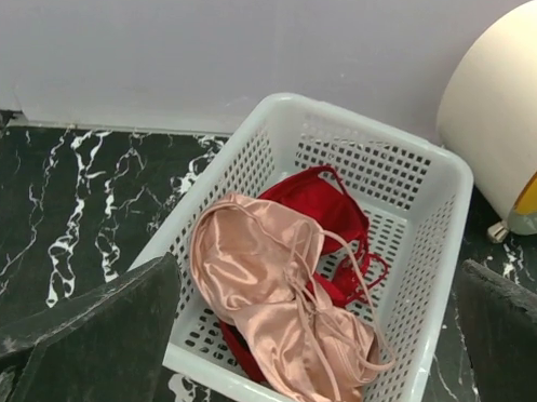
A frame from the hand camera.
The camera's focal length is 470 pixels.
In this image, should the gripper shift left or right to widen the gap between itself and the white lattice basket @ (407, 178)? left
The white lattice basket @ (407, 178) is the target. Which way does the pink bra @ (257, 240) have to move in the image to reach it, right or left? right
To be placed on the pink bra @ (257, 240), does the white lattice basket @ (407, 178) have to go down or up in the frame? down
